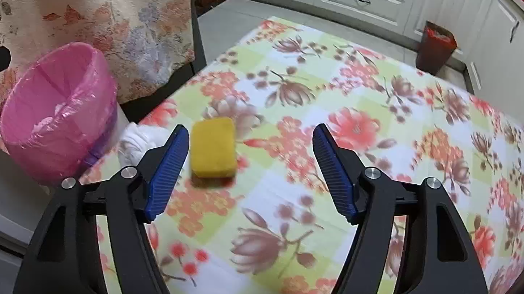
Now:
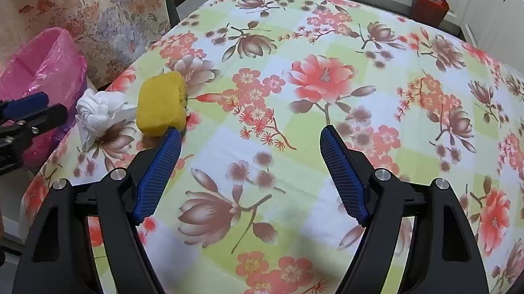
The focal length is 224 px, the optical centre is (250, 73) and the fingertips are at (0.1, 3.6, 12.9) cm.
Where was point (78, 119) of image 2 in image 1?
[120, 152]
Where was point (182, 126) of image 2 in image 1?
[235, 171]
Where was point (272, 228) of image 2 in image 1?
[312, 257]
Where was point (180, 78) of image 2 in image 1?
[232, 125]
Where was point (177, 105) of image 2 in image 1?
[233, 153]
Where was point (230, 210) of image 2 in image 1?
[278, 243]
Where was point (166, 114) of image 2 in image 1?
[223, 160]
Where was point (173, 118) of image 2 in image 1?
[230, 166]
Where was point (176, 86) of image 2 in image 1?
[229, 132]
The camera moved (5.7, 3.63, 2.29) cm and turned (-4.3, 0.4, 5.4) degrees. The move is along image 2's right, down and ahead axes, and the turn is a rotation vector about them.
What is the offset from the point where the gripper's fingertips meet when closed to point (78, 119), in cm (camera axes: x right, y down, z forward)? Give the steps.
Same point in image 1: (120, 152)
Lens distortion: too large to triangulate
Depth by eye ≈ 20.0 cm
Right of the camera ≈ -20.1 cm
Down from the camera ≈ 5.3 cm
From the fingertips = (right, down, depth) − fingertips = (-20.1, 5.3, 20.0) − (0.1, 3.6, 12.9) = (-20.2, 1.7, 7.1) cm
If I closed now, would that point be between the fingertips? no
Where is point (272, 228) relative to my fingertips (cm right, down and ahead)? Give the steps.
Same point in image 1: (312, 257)
Lens distortion: too large to triangulate
Depth by eye ≈ 14.4 cm
Right of the camera ≈ 1.7 cm
Down from the camera ≈ 12.2 cm
From the fingertips = (right, down, depth) − fingertips = (1.7, 12.2, 14.4) − (0.1, 3.6, 12.9) = (1.6, 8.6, 1.5) cm
If I closed now, would that point be between the fingertips? no
